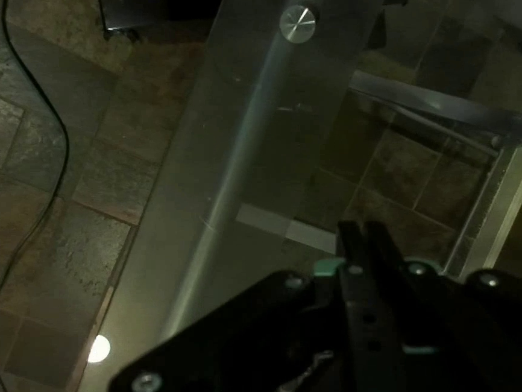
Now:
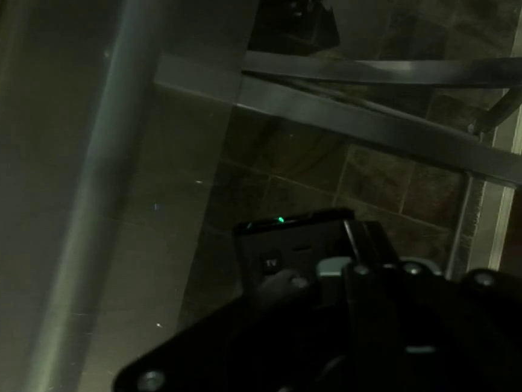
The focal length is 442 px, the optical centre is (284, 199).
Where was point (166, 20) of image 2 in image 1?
[249, 185]
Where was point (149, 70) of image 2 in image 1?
[235, 214]
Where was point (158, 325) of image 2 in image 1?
hidden
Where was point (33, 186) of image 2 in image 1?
[162, 279]
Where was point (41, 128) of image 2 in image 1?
[170, 247]
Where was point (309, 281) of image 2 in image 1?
on the gripper
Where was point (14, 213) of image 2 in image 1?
[151, 293]
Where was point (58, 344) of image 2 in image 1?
hidden
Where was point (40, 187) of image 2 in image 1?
[165, 279]
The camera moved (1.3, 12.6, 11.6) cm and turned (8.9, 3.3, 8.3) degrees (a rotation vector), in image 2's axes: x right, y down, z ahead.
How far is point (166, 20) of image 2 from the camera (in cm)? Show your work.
Match in image 1: (249, 185)
Lens distortion: small
Without the rotation = (249, 185) rotated by (-8.9, -3.3, -8.3) degrees = (226, 261)
Parallax in y = 261 - 20 = 241 px
Pixels from centre = 261 - 199 = 62 px
Depth = (focal length · move down - pixels from centre · move ahead) / parallax = (442 · 12.6 - 62 · 11.6) / 241 = (5569.2 - 719.2) / 241 = 4850 / 241 = 20.1 cm
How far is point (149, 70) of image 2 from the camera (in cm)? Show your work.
Match in image 1: (235, 214)
Lens distortion: small
Without the rotation = (235, 214) rotated by (-8.9, -3.3, -8.3) degrees = (216, 293)
Parallax in y = 293 - 70 = 223 px
Pixels from centre = 293 - 199 = 94 px
Depth = (focal length · move down - pixels from centre · move ahead) / parallax = (442 · 12.6 - 94 · 11.6) / 223 = (5569.2 - 1090.4) / 223 = 4478.8 / 223 = 20.1 cm
